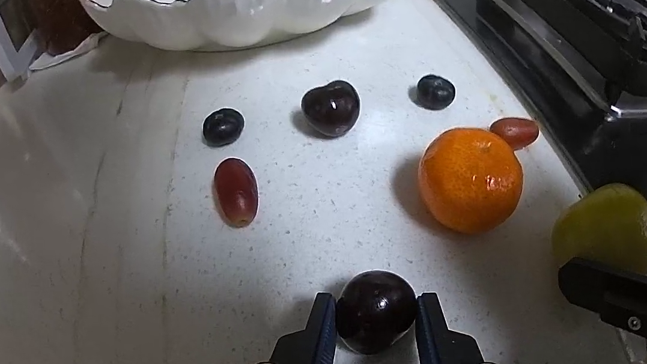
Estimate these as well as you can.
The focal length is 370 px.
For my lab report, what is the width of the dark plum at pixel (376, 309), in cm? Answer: 2.9 cm
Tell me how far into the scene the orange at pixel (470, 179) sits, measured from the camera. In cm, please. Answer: 13.5 cm
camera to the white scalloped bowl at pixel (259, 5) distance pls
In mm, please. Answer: 168 mm
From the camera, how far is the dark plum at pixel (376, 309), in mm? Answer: 112 mm
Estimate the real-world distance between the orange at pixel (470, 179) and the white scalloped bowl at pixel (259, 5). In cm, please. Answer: 14.1 cm
